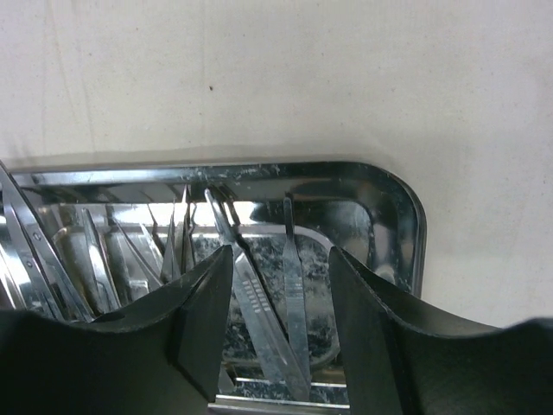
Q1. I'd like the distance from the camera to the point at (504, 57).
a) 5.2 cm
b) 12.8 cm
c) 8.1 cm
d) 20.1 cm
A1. b) 12.8 cm

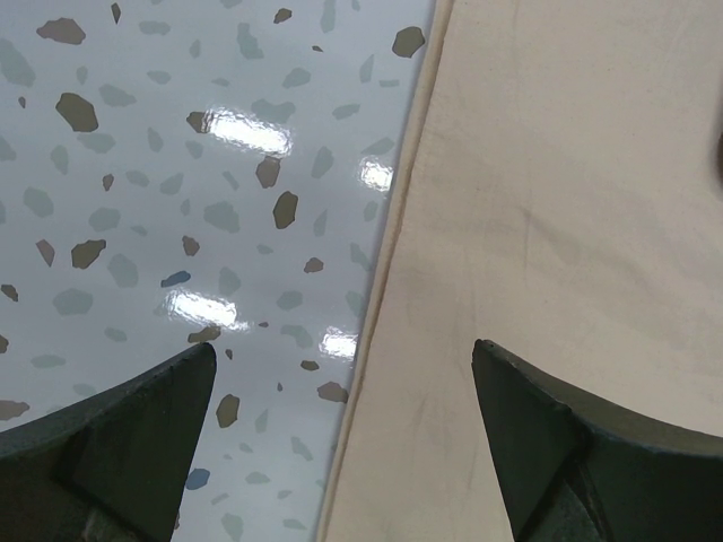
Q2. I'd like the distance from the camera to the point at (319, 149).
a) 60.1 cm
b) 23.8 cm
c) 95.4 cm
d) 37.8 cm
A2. b) 23.8 cm

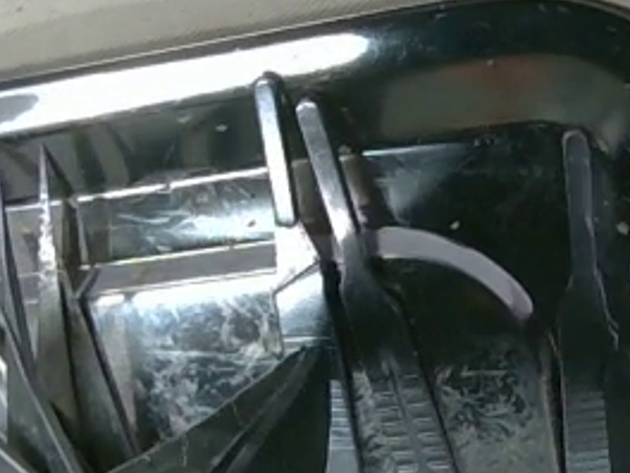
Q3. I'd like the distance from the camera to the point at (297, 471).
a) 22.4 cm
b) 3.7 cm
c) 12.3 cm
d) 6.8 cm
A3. c) 12.3 cm

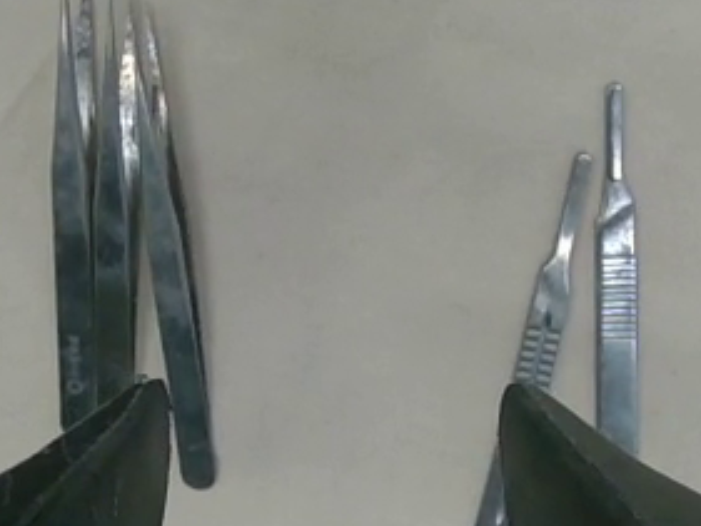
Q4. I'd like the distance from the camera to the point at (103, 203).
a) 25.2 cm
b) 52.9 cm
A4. a) 25.2 cm

